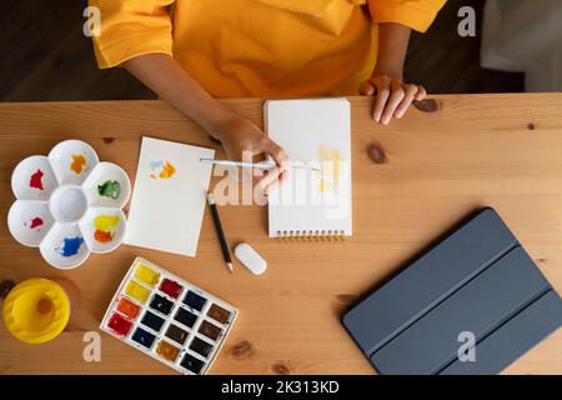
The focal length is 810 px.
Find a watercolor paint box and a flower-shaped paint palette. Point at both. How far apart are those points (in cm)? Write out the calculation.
Watercolor paint box: at (169, 319), depth ≈ 110.4 cm
Flower-shaped paint palette: at (69, 204), depth ≈ 109.9 cm
Gap across the image ≈ 20.6 cm
Depth gap = 110.4 − 109.9 = 0.5 cm
Total distance = √(gap across the image² + depth gap²) = √(20.6² + 0.5²) = 20.6 cm
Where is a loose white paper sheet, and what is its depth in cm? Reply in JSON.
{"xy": [169, 196], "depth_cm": 111.6}
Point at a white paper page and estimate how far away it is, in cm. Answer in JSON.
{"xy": [314, 149], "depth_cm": 111.6}
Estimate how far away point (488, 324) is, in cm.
109.3
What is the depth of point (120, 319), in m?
1.10
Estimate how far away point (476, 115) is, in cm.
111.0
